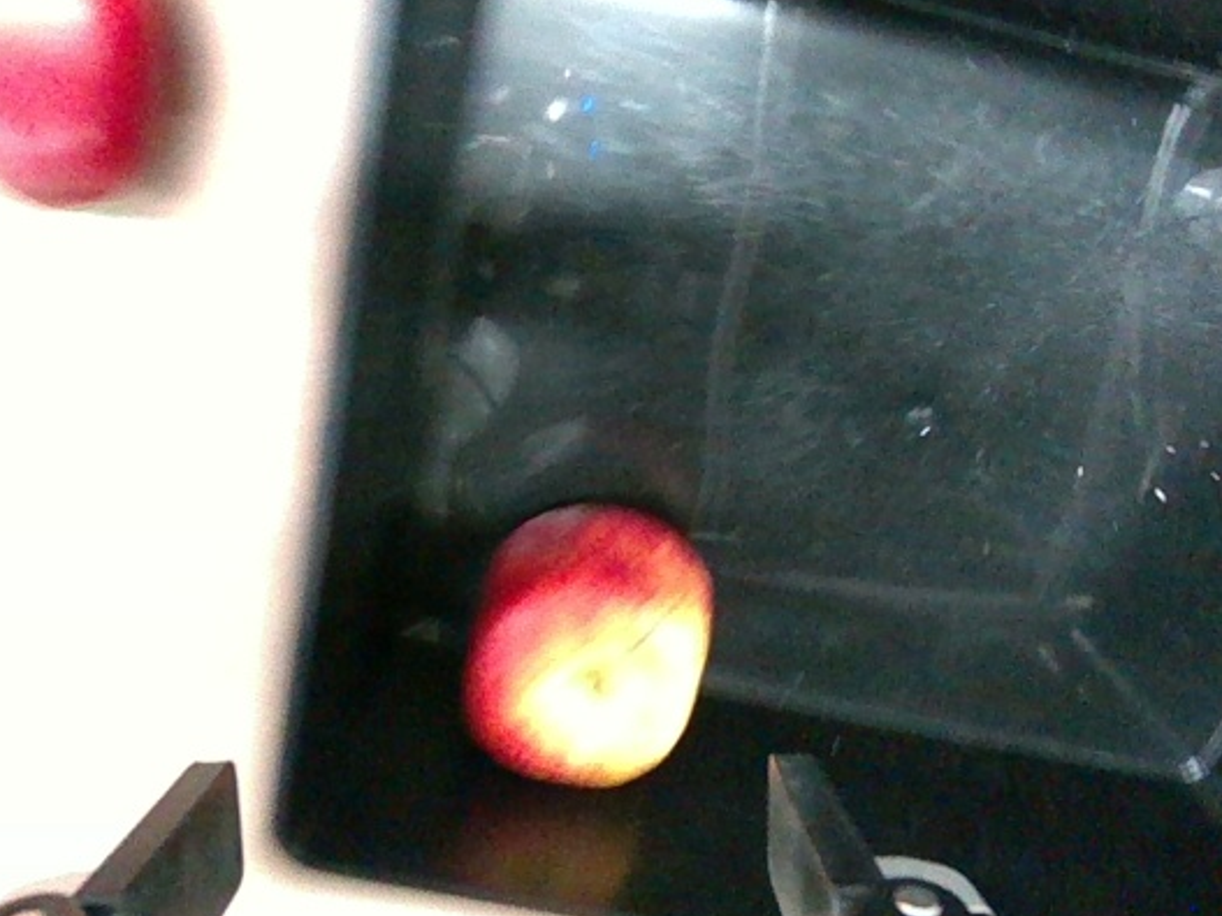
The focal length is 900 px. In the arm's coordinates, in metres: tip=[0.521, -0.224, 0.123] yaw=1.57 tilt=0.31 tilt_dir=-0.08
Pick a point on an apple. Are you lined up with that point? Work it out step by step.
Apple: at (587, 643)
Where the gripper would land: (535, 537)
Gap right in the image ~ 0.014 m
Gap up in the image ~ -0.016 m
Image right, in the arm's axes = (cos(yaw), sin(yaw)) = (cos(1.57), sin(1.57)) = (0.001, 1.000)
Image up, in the arm's axes = (-sin(yaw), cos(yaw)) = (-1.000, 0.001)
Move = gap right * image right + gap up * image up = 0.014 * (0.001, 1.000) + (-0.016) * (-1.000, 0.001) = (0.016, 0.014) m
Target = tip + move = (0.521, -0.224) + (0.016, 0.014) = (0.537, -0.210) m
Distance to move = sqrt(0.016**2 + 0.014**2) = 0.021 m
Lined up (within 0.02 m)? 0.021 >= 0.02, so no
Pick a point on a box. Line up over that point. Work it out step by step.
Box: at (928, 337)
Where the gripper would land: (535, 537)
Gap right in the image ~ 0.116 m
Gap up in the image ~ 0.044 m
Image right, in the arm's axes = (cos(yaw), sin(yaw)) = (cos(1.57), sin(1.57)) = (0.001, 1.000)
Image up, in the arm's axes = (-sin(yaw), cos(yaw)) = (-1.000, 0.001)
Move = gap right * image right + gap up * image up = 0.116 * (0.001, 1.000) + 0.044 * (-1.000, 0.001) = (-0.044, 0.116) m
Target = tip + move = (0.521, -0.224) + (-0.044, 0.116) = (0.477, -0.108) m
Distance to move = sqrt((-0.044)**2 + 0.116**2) = 0.124 m
Lined up before the move (within 0.02 m)? 0.124 >= 0.02, so no
